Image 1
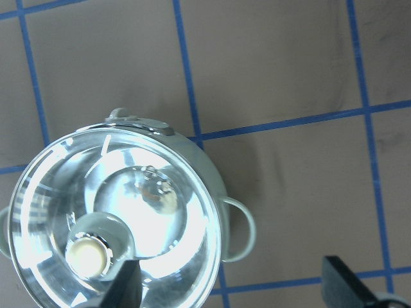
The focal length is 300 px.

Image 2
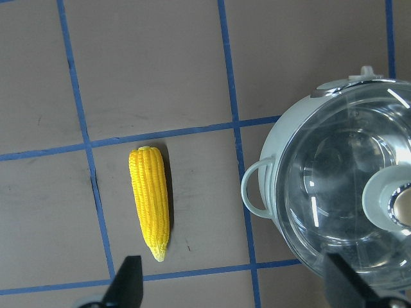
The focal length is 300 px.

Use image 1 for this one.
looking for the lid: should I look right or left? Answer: left
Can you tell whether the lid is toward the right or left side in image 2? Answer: right
